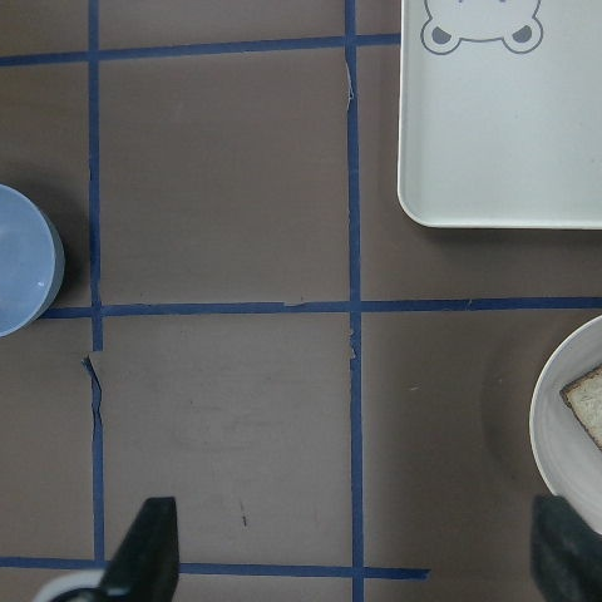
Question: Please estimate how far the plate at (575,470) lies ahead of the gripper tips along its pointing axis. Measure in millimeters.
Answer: Still 330 millimeters.

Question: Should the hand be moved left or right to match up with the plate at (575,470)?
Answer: Right, that's it.

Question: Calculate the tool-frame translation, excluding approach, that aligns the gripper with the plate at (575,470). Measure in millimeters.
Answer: Go 218 millimeters to the right and 125 millimeters down.

